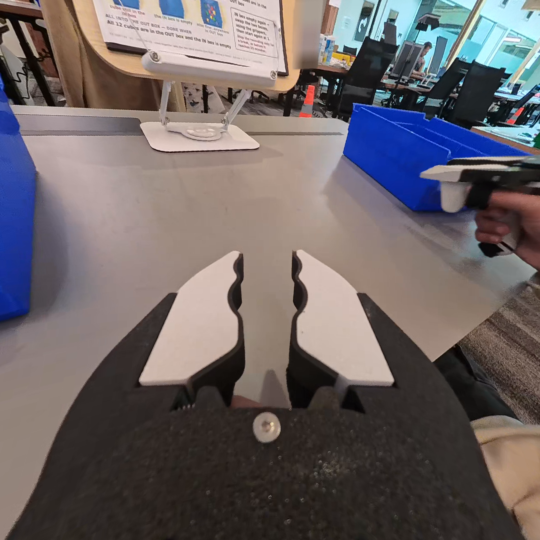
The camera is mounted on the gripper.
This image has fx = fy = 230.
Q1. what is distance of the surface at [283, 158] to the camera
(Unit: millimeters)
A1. Maybe 487 mm.

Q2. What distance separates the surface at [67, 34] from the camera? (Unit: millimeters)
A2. Maybe 1064 mm.

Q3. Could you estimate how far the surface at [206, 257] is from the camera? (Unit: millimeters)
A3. It's about 246 mm away.

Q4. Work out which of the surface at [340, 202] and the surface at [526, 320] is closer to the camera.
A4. It looks like the surface at [340, 202] is nearer.

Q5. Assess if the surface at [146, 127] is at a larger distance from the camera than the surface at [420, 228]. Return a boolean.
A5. true

